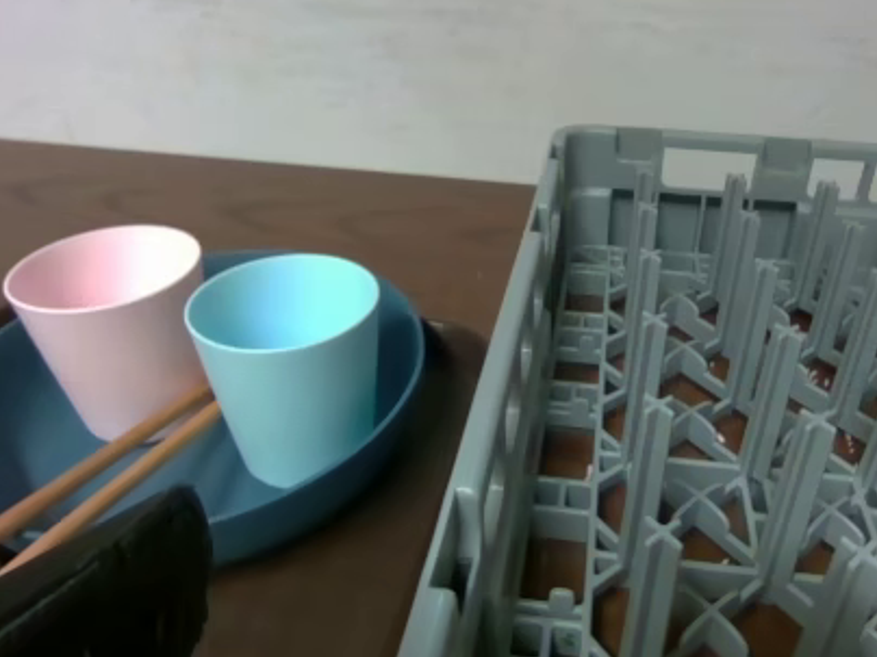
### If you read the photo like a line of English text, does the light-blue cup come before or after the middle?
before

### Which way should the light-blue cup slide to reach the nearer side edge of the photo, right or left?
left

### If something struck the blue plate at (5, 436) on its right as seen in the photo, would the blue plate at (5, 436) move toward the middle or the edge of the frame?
the edge

